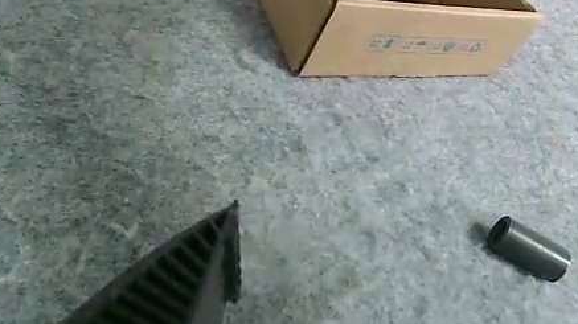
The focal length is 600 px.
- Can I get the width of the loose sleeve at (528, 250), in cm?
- 1.9 cm.
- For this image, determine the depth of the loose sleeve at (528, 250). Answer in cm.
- 27.9 cm.
